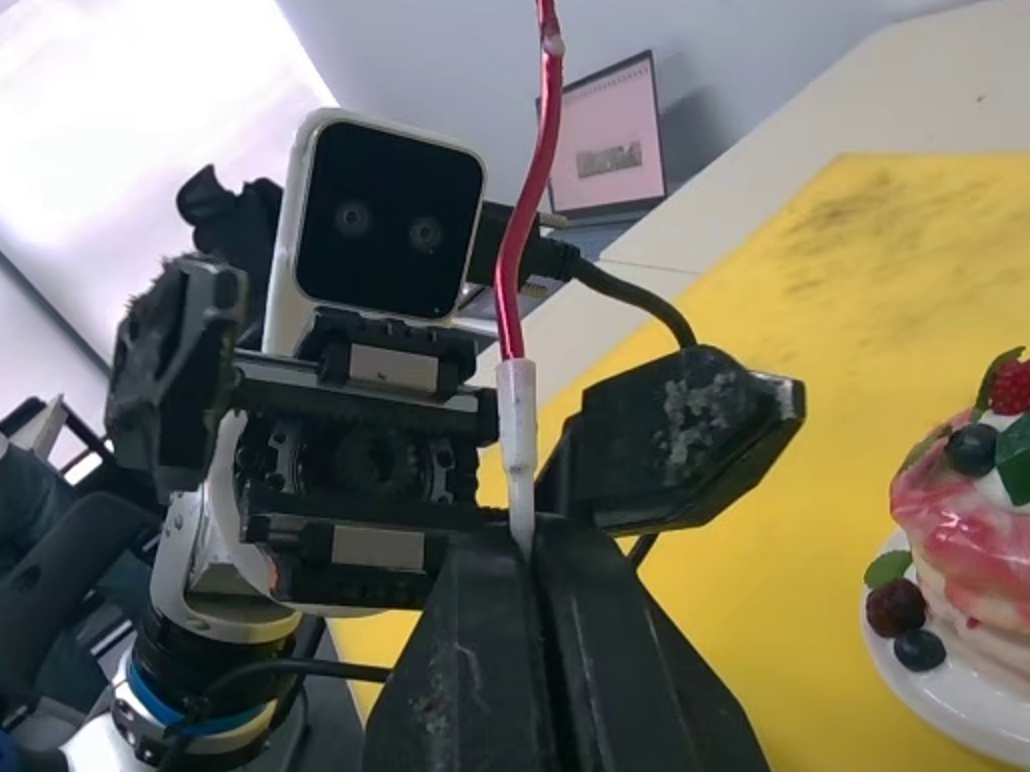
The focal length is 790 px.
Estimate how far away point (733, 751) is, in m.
0.063
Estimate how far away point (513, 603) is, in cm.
7.4
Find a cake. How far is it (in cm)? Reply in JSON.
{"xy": [993, 501], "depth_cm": 20.2}
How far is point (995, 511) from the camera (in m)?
0.201
